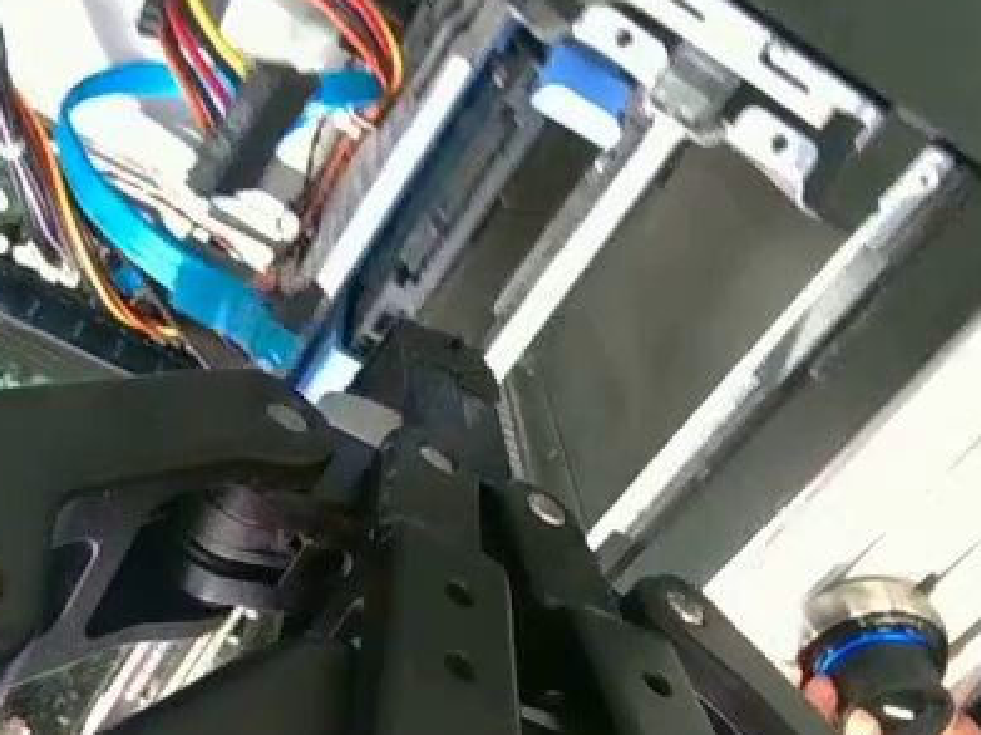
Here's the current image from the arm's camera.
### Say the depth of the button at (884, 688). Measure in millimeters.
414 millimeters

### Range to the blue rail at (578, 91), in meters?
0.174 meters

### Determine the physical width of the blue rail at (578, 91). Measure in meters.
0.017 meters

